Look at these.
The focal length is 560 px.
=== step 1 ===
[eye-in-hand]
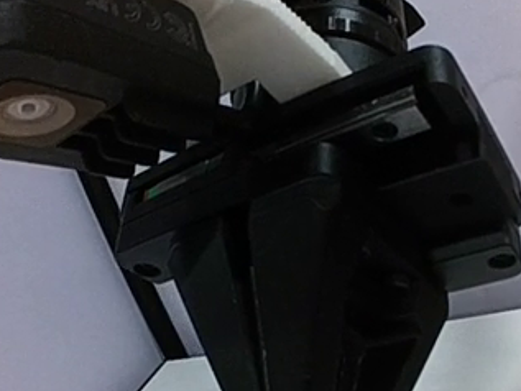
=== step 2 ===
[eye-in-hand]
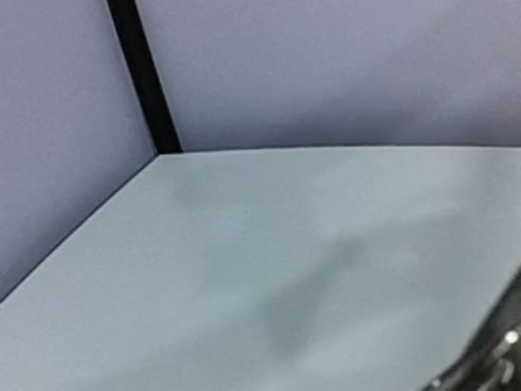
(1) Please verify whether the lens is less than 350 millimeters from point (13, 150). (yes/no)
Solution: No.
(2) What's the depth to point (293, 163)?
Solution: 722 millimeters.
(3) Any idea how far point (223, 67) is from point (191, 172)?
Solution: 162 millimeters.
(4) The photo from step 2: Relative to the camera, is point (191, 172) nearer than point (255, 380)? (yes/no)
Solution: No.
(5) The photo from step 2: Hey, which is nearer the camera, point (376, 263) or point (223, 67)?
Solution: Point (376, 263).
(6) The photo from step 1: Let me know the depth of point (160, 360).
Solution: 933 millimeters.
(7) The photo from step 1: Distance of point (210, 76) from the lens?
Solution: 100 millimeters.
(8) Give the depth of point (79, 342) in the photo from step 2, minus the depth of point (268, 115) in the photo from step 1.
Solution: 370 millimeters.
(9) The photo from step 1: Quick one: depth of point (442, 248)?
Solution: 141 millimeters.
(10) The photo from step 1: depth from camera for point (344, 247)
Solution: 112 millimeters.
